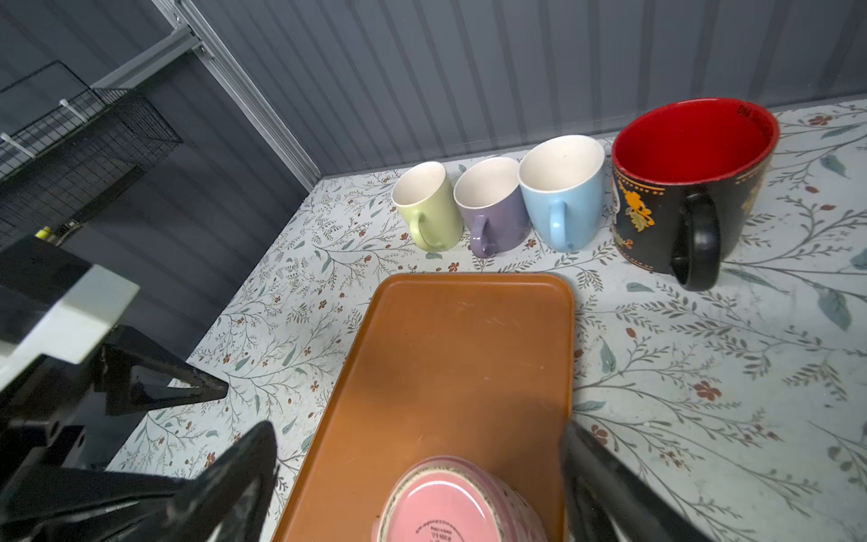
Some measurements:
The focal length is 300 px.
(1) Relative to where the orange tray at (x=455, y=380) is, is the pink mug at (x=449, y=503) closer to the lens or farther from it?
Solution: Closer
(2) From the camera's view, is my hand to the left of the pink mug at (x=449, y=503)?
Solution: Yes
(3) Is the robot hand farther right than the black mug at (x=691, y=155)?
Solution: No
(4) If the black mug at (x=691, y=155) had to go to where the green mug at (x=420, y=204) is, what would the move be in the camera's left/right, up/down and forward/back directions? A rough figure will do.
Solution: 264 mm to the left / 29 mm down / 88 mm forward
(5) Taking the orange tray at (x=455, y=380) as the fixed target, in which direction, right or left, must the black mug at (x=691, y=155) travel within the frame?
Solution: Left
